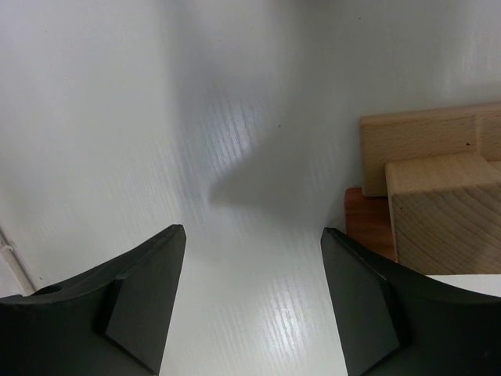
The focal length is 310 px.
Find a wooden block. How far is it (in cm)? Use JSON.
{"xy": [444, 197], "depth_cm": 8.7}
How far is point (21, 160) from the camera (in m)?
0.196
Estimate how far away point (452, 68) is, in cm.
10.9
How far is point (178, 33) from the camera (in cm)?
13.4
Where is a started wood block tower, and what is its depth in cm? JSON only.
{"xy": [430, 160], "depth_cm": 10.7}
